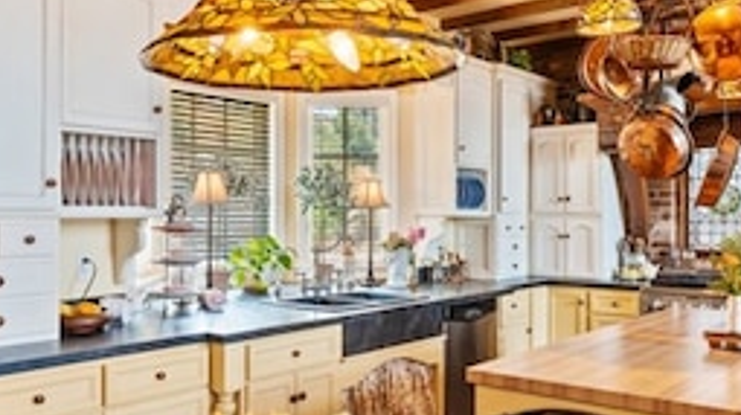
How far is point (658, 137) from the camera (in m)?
2.750
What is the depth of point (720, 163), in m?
3.336
